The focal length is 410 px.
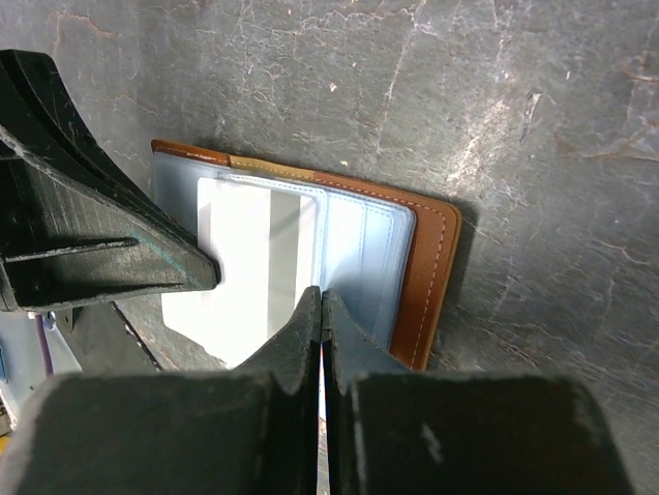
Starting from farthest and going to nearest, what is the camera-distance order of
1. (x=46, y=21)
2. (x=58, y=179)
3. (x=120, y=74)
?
(x=46, y=21) → (x=120, y=74) → (x=58, y=179)

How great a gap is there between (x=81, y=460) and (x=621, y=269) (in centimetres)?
11.2

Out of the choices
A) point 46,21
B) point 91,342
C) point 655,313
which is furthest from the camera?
point 91,342

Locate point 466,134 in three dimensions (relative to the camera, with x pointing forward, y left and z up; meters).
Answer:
(0.114, -0.038, 0.032)

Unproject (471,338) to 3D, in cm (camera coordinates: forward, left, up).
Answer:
(12.6, -4.4, -2.8)

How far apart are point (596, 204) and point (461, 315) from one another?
4.8cm

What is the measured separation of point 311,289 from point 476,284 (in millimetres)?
54

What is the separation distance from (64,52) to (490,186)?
30.3cm

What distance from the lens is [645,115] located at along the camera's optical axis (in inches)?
3.50

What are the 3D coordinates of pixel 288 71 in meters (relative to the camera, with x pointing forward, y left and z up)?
(0.151, 0.015, 0.066)

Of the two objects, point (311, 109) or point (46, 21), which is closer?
point (311, 109)

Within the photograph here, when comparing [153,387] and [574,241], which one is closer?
[153,387]

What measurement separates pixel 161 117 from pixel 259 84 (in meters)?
0.079

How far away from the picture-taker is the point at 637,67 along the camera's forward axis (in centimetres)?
8.8

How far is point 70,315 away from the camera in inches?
14.18

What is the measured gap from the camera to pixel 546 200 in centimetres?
10.4

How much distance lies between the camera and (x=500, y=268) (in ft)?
0.380

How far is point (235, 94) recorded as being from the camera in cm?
17.2

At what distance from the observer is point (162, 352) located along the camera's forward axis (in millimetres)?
269

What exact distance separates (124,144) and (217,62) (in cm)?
10.6

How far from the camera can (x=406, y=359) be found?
138 mm

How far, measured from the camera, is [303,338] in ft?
0.313

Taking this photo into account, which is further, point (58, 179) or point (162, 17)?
point (162, 17)
